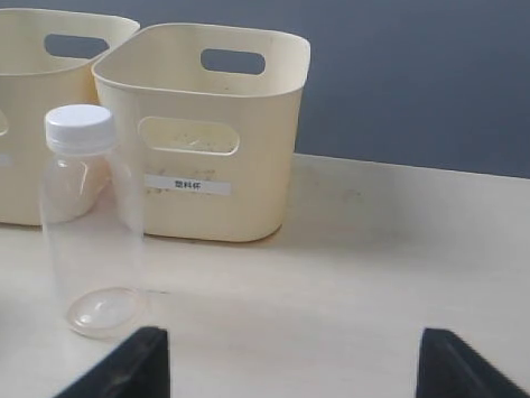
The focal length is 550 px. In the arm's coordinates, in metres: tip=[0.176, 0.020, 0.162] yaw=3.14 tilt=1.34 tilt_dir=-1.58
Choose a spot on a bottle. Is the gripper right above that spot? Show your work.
Bottle: pixel (87, 220)
Spot straight below the gripper: below the picture
Gap right in the picture ≈ -0.122 m
Gap up in the picture ≈ 0.200 m
Picture right, in the arm's axes = (cos(yaw), sin(yaw)) = (cos(3.14), sin(3.14)) = (-1.000, 0.002)
Picture up, in the arm's axes = (-sin(yaw), cos(yaw)) = (-0.002, -1.000)
Move = gap right × picture right + gap up × picture up = -0.122 × (-1.000, 0.002) + 0.200 × (-0.002, -1.000) = (0.122, -0.200) m
New position = tip + move = (0.176, 0.020) + (0.122, -0.200) = (0.298, -0.180) m
Distance to move = √(0.122² + (-0.200)²) = 0.234 m
Lined up (within 0.02 m)? 0.234 ≥ 0.02, so no
